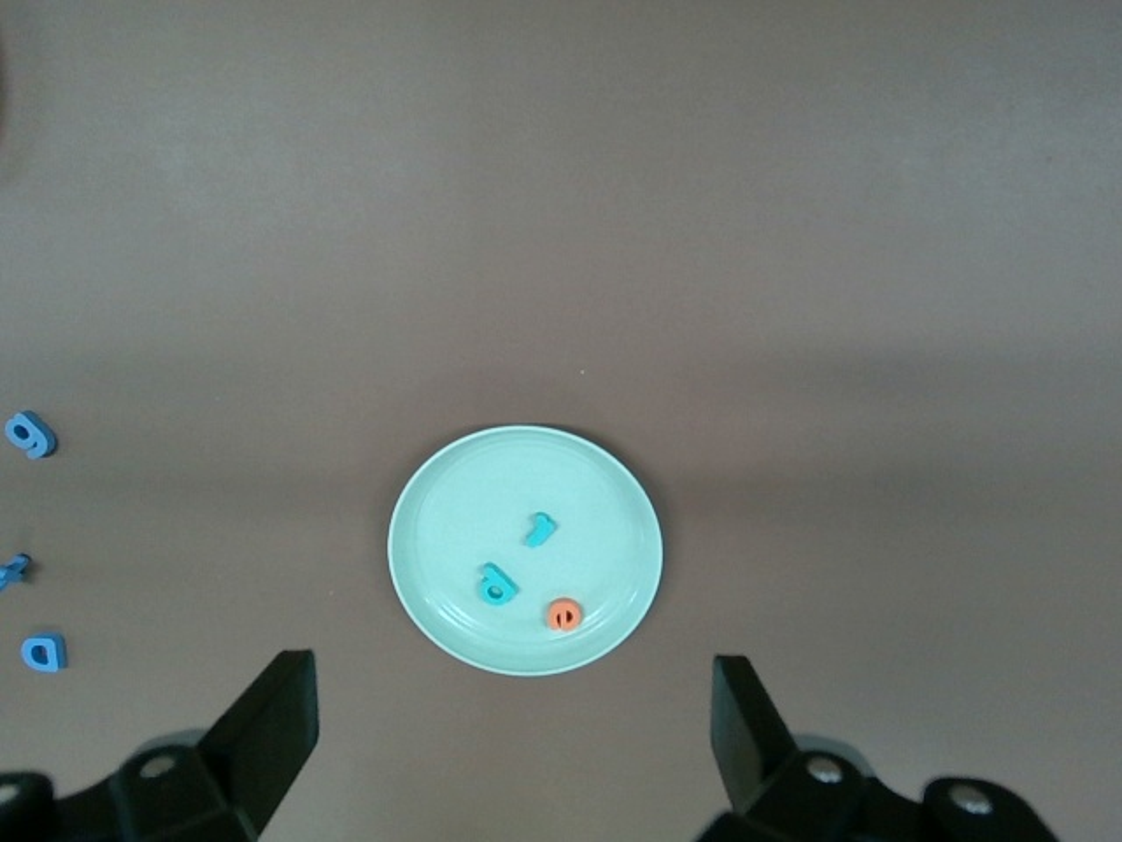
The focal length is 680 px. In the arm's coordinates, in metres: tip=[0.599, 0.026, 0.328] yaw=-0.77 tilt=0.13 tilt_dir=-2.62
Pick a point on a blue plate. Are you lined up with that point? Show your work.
Blue plate: pixel (532, 504)
Going straight down, the gripper lands at: (561, 398)
Gap right in the image ≈ -0.022 m
Gap up in the image ≈ -0.079 m
Image right, in the arm's axes = (cos(yaw), sin(yaw)) = (cos(-0.77), sin(-0.77)) = (0.718, -0.696)
Image up, in the arm's axes = (-sin(yaw), cos(yaw)) = (0.696, 0.718)
Move = gap right × image right + gap up × image up = -0.022 × (0.718, -0.696) + (-0.079) × (0.696, 0.718) = (-0.071, -0.041) m
New position = tip + move = (0.599, 0.026) + (-0.071, -0.041) = (0.528, -0.015) m
Distance to move = √((-0.071)² + (-0.041)²) = 0.082 m
Lined up (within 0.02 m)? 0.082 ≥ 0.02, so no
